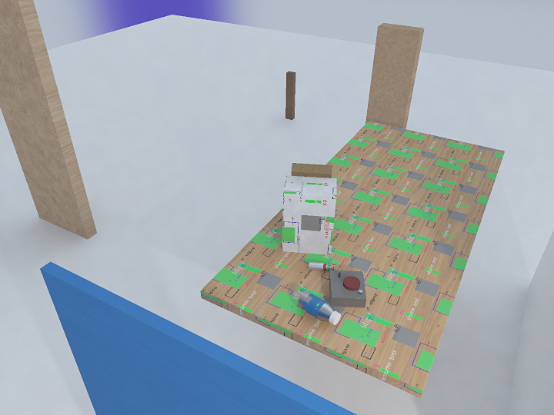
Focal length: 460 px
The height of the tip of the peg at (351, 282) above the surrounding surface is 0.009m.
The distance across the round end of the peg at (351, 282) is 0.043m.
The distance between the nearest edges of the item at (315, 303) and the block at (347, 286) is 0.020m.
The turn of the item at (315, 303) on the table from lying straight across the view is 40 deg.
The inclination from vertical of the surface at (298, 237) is 0 deg.
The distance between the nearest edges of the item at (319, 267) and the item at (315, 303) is 0.107m.
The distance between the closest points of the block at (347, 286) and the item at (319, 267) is 0.020m.
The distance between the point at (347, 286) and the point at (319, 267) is 0.115m.
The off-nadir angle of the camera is 55 deg.
